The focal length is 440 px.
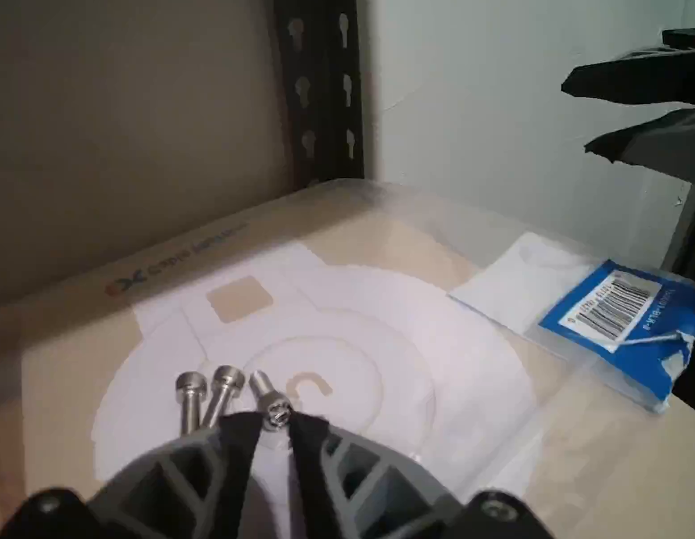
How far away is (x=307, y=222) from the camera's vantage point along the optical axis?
0.721 ft

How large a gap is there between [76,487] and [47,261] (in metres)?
0.207

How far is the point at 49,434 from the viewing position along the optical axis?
11.8cm

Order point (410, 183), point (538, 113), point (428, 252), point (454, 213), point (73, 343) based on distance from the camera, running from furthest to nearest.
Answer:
point (538, 113)
point (410, 183)
point (454, 213)
point (428, 252)
point (73, 343)

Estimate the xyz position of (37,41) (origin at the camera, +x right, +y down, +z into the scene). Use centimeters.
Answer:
(-16.4, -12.8, 20.2)

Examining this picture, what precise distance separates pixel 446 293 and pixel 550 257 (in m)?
0.046

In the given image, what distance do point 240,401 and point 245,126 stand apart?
0.739 ft

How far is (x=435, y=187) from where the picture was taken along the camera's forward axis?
44.3 centimetres

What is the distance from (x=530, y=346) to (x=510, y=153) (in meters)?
0.392

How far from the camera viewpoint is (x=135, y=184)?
27.1 centimetres

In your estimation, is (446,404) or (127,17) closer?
(446,404)

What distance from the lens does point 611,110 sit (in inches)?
22.65

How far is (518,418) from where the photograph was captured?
0.121 meters

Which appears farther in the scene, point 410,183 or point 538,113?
point 538,113

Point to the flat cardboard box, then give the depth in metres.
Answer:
(604, 457), 0.109 metres

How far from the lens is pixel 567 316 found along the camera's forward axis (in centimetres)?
14.6

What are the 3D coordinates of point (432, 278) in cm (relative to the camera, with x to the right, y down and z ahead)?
(3.4, 0.3, 17.6)

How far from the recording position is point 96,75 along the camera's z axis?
22.9 centimetres
